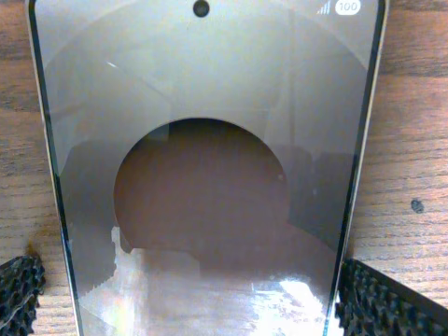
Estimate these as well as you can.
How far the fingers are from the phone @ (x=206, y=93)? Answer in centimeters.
5.7 centimeters
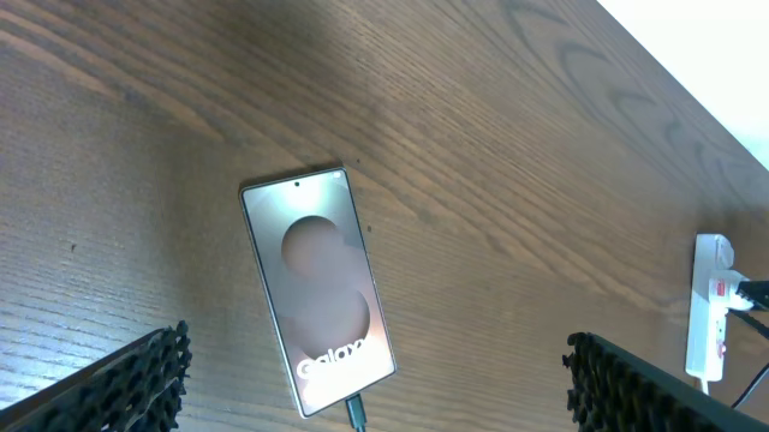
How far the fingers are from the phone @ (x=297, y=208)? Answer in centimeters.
18.7 centimeters
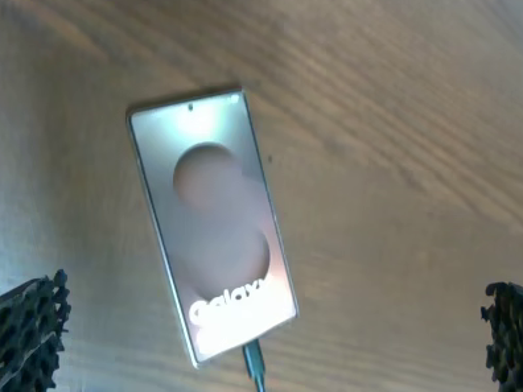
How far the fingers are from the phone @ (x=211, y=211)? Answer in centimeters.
18.2 centimeters
